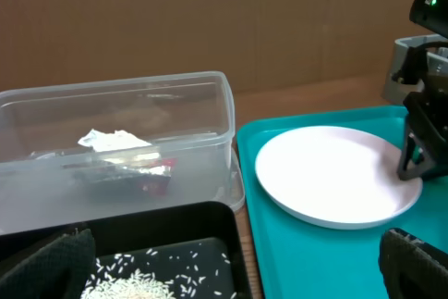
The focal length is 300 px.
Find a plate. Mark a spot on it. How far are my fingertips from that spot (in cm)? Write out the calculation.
Where the fingertips would meet: at (235, 239), depth ~ 9.5 cm
Plate: at (326, 166), depth ~ 38.5 cm
Ahead = object depth - fingertip depth = 38.5 - 9.5 = 29.0 cm
Right of the fingertips ~ 11.4 cm
Down from the fingertips ~ 0.8 cm
Straight-line distance = sqrt(ahead**2 + right**2 + down**2) = sqrt(29.0**2 + 11.4**2 + 0.8**2) = 31.2 cm
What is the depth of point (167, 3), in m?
0.52
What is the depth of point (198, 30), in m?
0.56
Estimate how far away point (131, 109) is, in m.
0.44
